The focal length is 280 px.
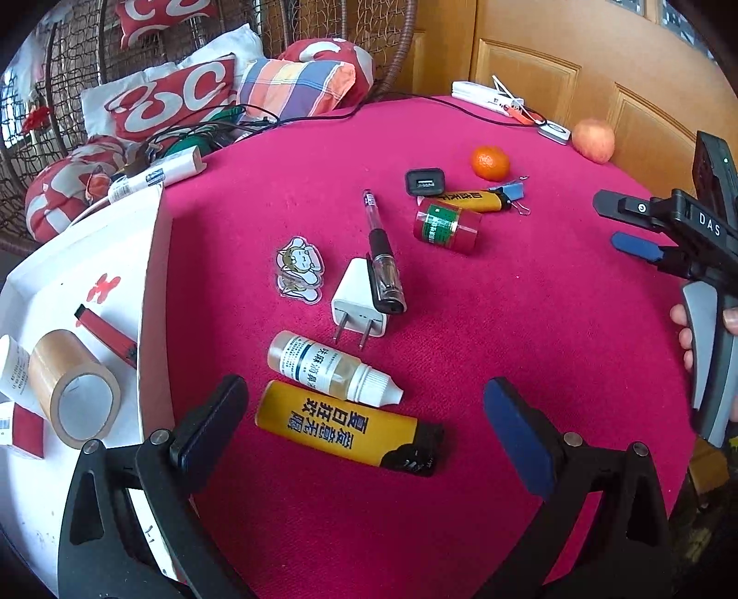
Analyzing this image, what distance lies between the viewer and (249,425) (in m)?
0.114

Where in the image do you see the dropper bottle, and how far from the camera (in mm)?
(330, 369), 112 mm

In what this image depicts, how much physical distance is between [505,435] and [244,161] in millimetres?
338

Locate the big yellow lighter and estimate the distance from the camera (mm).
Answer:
(346, 426), 104 mm

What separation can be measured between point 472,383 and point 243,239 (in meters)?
0.176

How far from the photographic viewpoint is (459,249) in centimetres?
17.4

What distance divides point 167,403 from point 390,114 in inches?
17.56

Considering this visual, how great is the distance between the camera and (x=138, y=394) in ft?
0.257

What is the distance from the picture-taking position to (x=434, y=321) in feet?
0.488

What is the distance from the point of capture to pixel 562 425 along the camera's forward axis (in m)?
0.109

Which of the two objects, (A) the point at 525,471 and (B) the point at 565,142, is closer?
(A) the point at 525,471

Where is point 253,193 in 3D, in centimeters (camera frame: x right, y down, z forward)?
(-10.1, -9.8, 23.0)

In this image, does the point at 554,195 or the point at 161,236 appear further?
the point at 554,195

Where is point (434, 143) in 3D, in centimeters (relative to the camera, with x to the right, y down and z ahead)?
(8.4, -19.2, 29.9)

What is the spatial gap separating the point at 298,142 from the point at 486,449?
350 mm

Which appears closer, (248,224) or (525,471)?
(525,471)

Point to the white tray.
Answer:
(92, 263)

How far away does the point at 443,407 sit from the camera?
0.121m

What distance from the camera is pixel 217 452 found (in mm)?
75

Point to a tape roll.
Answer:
(74, 390)

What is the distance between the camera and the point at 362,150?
0.279 meters
